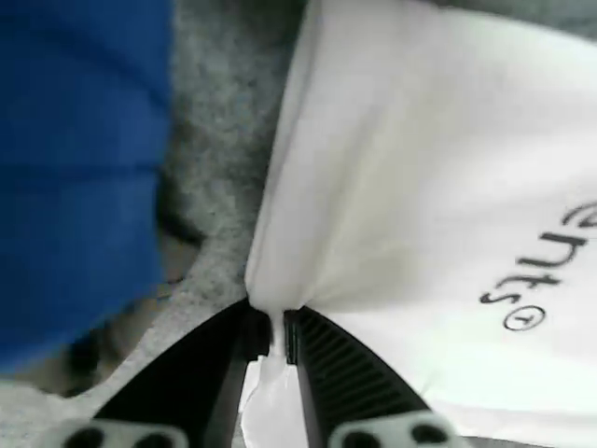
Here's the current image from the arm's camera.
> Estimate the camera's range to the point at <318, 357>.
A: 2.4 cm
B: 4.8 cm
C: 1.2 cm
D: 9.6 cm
D: 9.6 cm
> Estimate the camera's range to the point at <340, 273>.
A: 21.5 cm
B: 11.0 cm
B: 11.0 cm
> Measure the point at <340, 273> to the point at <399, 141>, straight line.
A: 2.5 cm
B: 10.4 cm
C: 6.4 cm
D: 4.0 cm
D: 4.0 cm
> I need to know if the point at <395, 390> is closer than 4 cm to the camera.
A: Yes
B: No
B: No
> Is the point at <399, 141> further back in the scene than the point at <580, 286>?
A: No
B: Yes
A: No
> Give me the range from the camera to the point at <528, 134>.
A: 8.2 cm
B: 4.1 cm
A: 8.2 cm
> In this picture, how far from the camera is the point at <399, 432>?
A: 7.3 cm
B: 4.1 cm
A: 7.3 cm
